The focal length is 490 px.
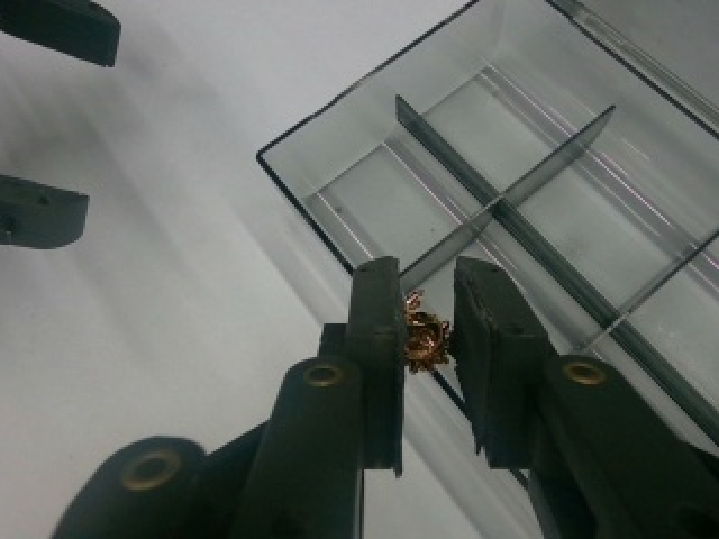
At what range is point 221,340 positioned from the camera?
7.85 inches

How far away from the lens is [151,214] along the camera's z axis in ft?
0.728

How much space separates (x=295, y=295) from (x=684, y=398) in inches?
5.82

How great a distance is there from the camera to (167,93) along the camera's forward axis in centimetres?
24.2

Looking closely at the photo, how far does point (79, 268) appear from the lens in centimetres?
21.9

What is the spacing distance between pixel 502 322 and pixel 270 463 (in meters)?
0.041

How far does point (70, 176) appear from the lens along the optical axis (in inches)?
9.23

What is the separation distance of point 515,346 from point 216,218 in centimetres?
17.1

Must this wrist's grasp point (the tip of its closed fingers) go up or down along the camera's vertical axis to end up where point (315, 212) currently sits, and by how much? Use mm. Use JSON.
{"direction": "up", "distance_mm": 31}

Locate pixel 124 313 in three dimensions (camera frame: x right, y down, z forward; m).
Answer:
(-0.098, 0.018, 0.209)

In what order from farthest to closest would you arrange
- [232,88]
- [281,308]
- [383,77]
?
[232,88], [281,308], [383,77]

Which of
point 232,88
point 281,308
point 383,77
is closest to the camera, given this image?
point 383,77

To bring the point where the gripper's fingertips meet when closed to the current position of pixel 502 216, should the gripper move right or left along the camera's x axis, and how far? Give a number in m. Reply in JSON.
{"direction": "right", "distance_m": 0.043}

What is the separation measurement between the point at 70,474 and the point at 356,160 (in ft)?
0.553

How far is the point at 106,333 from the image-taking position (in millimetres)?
207

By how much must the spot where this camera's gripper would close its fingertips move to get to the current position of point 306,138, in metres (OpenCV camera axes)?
(-0.033, -0.054, 0.068)

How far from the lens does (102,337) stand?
8.16 inches

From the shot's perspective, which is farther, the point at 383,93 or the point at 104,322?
the point at 104,322

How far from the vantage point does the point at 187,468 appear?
57 millimetres

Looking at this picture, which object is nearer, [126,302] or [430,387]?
[430,387]

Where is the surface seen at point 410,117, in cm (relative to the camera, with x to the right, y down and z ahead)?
(2.2, -6.4, 20.4)

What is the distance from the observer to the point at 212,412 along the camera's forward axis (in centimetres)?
19.1

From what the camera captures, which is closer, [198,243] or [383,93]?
[383,93]

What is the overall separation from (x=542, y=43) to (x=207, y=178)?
16.5 cm

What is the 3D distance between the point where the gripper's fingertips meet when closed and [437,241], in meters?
0.089

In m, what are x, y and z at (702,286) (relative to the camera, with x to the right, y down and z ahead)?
(0.129, 0.006, 0.176)

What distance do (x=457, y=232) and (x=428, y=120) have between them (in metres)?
0.063
